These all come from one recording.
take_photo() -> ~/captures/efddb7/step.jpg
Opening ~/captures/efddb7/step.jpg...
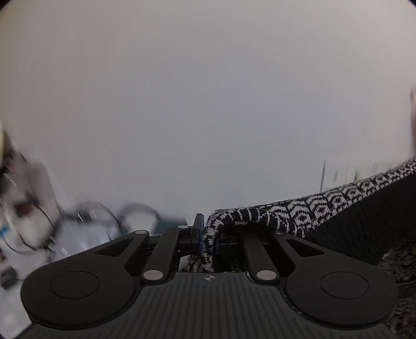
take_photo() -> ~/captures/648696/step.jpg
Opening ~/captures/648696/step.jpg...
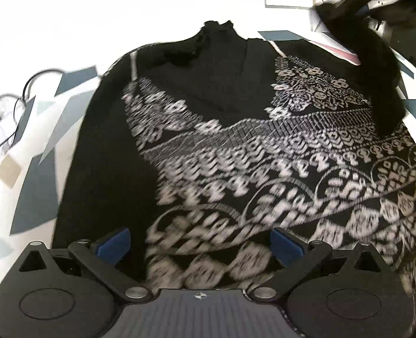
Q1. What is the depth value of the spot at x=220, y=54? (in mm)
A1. It's 321 millimeters away.

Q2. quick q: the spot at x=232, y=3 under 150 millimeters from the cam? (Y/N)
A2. N

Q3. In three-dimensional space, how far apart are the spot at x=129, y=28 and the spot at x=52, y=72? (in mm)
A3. Around 225 millimeters, point to point.

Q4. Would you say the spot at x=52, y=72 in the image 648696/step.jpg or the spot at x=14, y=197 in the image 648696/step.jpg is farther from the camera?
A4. I'd go with the spot at x=52, y=72 in the image 648696/step.jpg.

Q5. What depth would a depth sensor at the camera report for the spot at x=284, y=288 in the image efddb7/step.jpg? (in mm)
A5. I'd say 53 millimeters.

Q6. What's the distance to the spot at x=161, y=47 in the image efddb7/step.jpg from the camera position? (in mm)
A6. Looks like 409 millimeters.

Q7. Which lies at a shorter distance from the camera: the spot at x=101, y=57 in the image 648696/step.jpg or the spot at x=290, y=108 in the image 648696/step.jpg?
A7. Should be the spot at x=290, y=108 in the image 648696/step.jpg.

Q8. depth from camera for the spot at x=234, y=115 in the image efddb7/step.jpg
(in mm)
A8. Around 466 millimeters.

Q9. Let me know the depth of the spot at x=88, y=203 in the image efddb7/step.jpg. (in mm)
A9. 603 millimeters from the camera.

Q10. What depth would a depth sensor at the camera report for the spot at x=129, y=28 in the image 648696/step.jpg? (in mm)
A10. Roughly 394 millimeters.

